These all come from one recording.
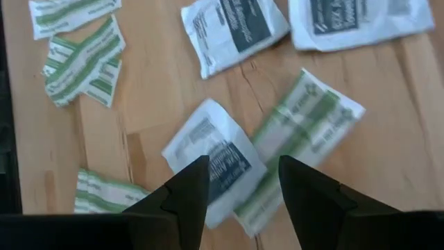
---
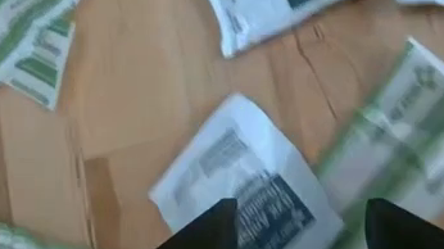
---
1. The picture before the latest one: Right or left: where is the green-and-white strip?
right
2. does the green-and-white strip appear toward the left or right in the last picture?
right
